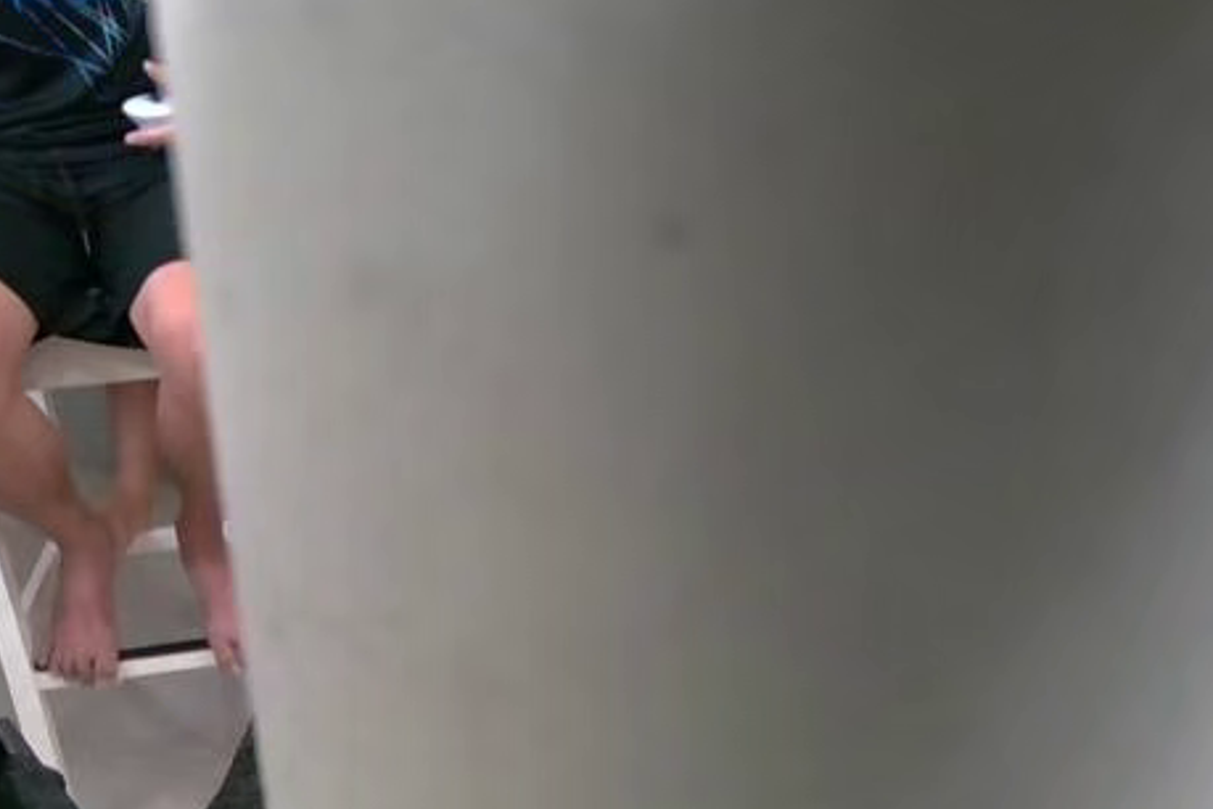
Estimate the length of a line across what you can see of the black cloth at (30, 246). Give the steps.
Real size ~ 15.2 cm
Edge pixels: (30, 311), (32, 155)
Size in pixels = sqrt((32 - 30)**2 + (311 - 155)**2) = 156 px
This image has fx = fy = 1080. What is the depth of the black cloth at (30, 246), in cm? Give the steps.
Depth = focal length * real size / size in pixels = 1080 * 15.2 / 156 = 105.2 cm
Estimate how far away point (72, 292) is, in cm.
102.5
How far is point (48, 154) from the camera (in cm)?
100.8
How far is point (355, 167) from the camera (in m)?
0.052
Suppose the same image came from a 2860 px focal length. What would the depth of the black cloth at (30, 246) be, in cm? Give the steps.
Depth = focal length * real size / size in pixels = 2860 * 15.2 / 156 = 278.7 cm
